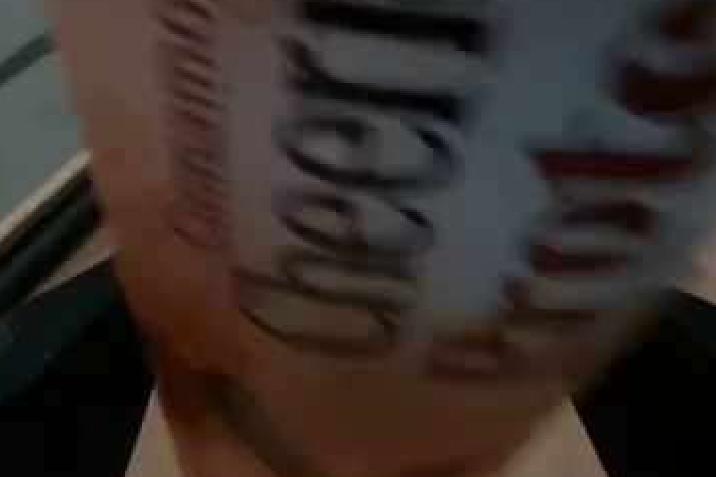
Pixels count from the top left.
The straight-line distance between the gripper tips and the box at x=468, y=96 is 6 centimetres.
